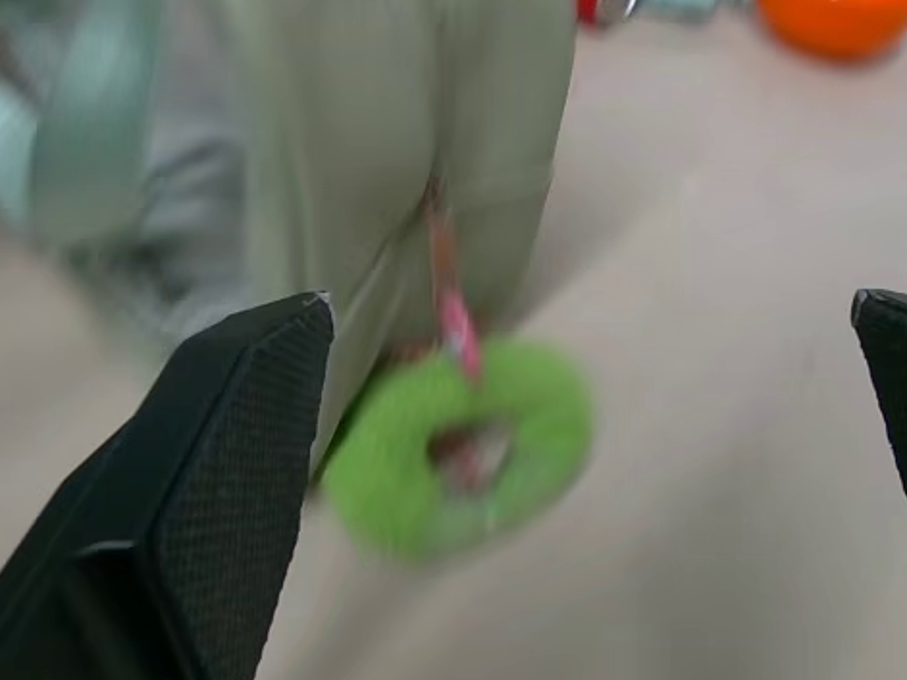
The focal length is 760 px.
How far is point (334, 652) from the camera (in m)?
0.179
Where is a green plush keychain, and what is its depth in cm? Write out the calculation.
Pixel: (466, 440)
Edges: (396, 366), (591, 440)
Apparent span = √((591 − 396)² + (440 − 366)²) = 209 px
Physical span ≈ 6.3 cm
Depth = focal length × physical span / apparent span = 760 × 6.3 / 209 = 22.9 cm
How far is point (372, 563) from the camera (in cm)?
19.6
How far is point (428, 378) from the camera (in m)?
0.223
